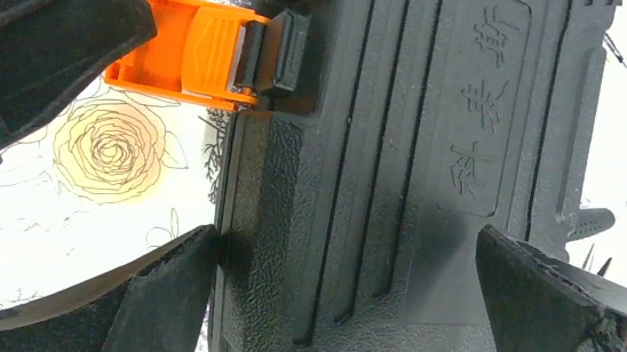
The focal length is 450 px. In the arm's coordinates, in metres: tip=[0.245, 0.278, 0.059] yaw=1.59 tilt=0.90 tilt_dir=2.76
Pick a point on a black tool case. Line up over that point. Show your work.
Black tool case: pixel (431, 84)
Where the gripper would land: (346, 237)
Gap right in the picture: about 0.025 m
Gap up in the picture: about 0.051 m
Picture right, in the arm's axes = (cos(yaw), sin(yaw)) = (cos(1.59), sin(1.59)) = (-0.019, 1.000)
Picture up, in the arm's axes = (-sin(yaw), cos(yaw)) = (-1.000, -0.019)
Move = gap right * picture right + gap up * picture up = 0.025 * (-0.019, 1.000) + 0.051 * (-1.000, -0.019) = (-0.051, 0.024) m
New position = tip + move = (0.245, 0.278) + (-0.051, 0.024) = (0.194, 0.302) m
Length of the move = sqrt((-0.051)^2 + 0.024^2) = 0.056 m
Lined up before moving (within 0.02 m)? 0.056 >= 0.02, so no
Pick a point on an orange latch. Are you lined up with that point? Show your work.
Orange latch: pixel (185, 64)
Where the gripper would land: (346, 237)
Gap right in the picture: about -0.046 m
Gap up in the picture: about 0.058 m
Picture right, in the arm's axes = (cos(yaw), sin(yaw)) = (cos(1.59), sin(1.59)) = (-0.019, 1.000)
Picture up, in the arm's axes = (-sin(yaw), cos(yaw)) = (-1.000, -0.019)
Move = gap right * picture right + gap up * picture up = -0.046 * (-0.019, 1.000) + 0.058 * (-1.000, -0.019) = (-0.057, -0.047) m
New position = tip + move = (0.245, 0.278) + (-0.057, -0.047) = (0.188, 0.231) m
Length of the move = sqrt((-0.057)^2 + (-0.047)^2) = 0.074 m
Lined up (within 0.02 m)? 0.074 >= 0.02, so no
